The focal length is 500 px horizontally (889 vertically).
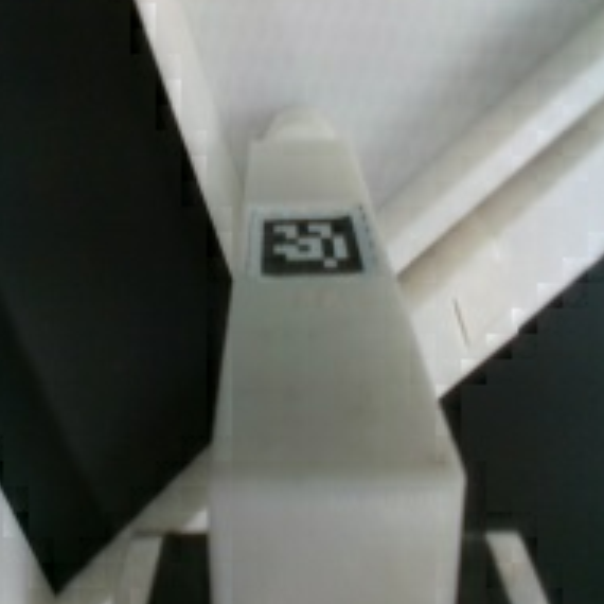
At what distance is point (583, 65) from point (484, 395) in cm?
7.7

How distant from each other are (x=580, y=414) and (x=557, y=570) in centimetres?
4.2

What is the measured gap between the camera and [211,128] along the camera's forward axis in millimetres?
178

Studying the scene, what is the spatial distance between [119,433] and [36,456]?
0.04 m

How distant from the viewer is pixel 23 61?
179mm

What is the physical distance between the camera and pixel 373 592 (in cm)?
6.6

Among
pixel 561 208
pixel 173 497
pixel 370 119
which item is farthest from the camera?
pixel 173 497

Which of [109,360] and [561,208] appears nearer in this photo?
[561,208]

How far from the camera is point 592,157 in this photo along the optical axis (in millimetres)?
158

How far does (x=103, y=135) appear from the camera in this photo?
18.4 cm

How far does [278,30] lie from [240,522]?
0.13 meters

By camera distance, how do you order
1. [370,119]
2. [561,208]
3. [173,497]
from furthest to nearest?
[173,497]
[370,119]
[561,208]

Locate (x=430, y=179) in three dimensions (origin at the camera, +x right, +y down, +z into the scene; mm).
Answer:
(45, -24, 179)

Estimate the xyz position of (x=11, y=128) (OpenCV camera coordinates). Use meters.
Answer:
(-0.107, -0.036, 0.183)

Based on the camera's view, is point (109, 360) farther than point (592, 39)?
Yes

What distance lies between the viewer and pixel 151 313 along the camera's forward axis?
0.647ft

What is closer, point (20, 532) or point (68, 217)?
point (68, 217)

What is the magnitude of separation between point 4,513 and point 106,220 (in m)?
0.09

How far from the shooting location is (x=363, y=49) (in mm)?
177

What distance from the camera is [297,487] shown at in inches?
2.45

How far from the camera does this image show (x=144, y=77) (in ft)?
0.59

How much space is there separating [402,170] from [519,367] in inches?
2.61

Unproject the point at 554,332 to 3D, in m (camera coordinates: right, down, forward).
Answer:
(0.098, 0.007, 0.198)
